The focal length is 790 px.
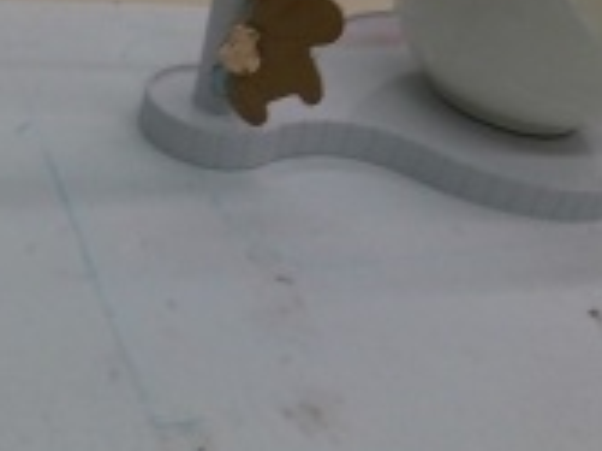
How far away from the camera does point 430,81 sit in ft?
1.180

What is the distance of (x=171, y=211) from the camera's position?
272 mm

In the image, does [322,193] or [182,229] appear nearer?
[182,229]

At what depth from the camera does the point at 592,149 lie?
1.197 feet

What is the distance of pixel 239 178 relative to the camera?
0.299 m

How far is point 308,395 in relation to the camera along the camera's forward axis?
0.221 metres

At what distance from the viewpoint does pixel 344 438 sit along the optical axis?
8.34 inches

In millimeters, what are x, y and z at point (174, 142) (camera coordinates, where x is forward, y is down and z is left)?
(297, -31, 49)

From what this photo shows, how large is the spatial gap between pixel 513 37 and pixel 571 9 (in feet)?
0.074

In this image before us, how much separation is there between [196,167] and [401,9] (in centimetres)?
11.9

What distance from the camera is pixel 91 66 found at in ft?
1.113

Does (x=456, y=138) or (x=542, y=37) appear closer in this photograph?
(x=542, y=37)

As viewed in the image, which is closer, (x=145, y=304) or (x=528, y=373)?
(x=145, y=304)

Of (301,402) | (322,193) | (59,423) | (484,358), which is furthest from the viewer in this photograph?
(322,193)

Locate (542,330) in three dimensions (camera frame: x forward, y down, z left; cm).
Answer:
(27.3, 3.6, -8.1)

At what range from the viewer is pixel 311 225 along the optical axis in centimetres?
28.6

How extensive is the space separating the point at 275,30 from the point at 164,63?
98 mm

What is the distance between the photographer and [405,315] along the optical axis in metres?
0.260

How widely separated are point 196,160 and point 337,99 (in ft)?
0.241

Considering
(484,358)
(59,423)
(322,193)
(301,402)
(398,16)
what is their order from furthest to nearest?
(398,16), (322,193), (484,358), (301,402), (59,423)

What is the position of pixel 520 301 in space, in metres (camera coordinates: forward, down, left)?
(0.282, 0.027, -0.076)

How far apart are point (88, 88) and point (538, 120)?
7.46 inches

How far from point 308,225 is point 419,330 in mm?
58
